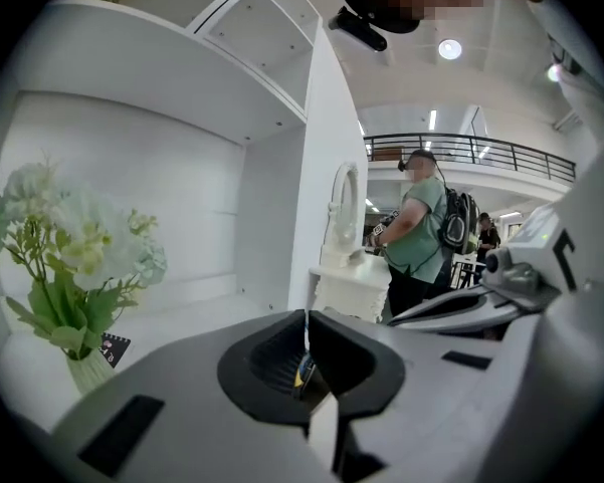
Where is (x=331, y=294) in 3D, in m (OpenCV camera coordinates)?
(0.176, 0.326, 0.891)

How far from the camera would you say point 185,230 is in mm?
350

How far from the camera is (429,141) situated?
2777 mm

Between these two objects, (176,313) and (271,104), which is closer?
(271,104)

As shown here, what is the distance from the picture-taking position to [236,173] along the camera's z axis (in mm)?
446

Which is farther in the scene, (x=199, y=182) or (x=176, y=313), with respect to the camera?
(x=199, y=182)

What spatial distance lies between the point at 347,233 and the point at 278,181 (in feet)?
3.41

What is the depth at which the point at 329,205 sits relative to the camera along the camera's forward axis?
3.388 ft

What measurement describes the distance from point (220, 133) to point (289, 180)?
271 millimetres

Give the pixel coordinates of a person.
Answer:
(422,235)

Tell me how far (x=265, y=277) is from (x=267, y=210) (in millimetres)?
180

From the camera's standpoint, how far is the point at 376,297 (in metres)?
0.73

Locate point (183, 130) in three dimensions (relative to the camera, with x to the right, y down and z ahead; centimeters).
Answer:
(-31.4, -29.0, 28.3)

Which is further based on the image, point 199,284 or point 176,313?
point 199,284

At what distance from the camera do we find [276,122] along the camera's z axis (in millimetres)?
308

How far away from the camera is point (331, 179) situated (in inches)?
39.72

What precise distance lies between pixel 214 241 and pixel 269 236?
18.8cm

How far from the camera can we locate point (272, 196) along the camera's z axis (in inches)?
14.71
